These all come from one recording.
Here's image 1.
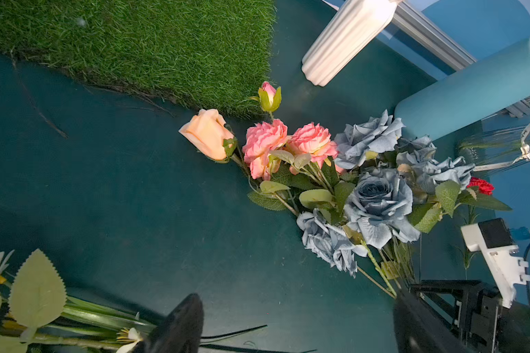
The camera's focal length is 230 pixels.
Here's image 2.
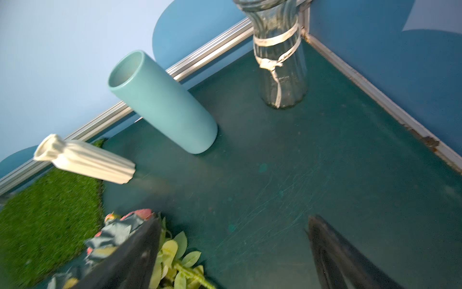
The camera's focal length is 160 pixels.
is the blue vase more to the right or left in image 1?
Right.
